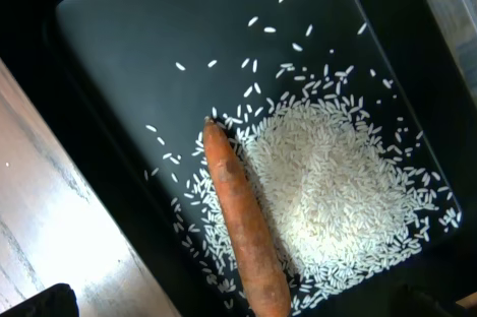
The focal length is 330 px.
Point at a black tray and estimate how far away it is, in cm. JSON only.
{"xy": [98, 101], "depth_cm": 20.5}
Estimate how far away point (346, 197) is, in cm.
20.8
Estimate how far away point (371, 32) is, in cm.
18.9
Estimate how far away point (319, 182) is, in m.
0.206
